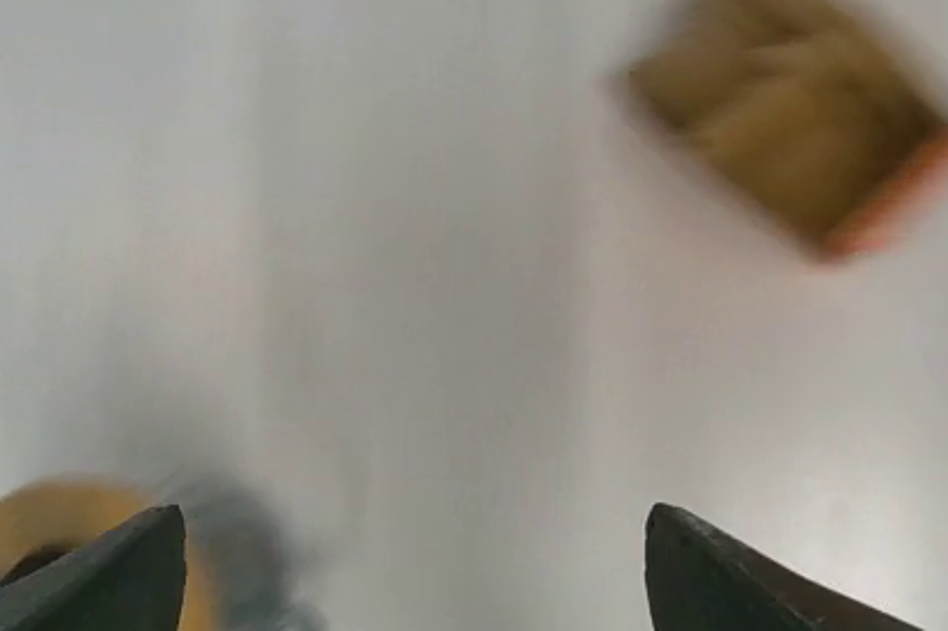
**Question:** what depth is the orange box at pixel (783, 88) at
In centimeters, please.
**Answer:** Estimated at 28.1 centimeters.

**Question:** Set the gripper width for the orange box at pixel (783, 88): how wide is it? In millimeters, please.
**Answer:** 63 millimeters, roughly.

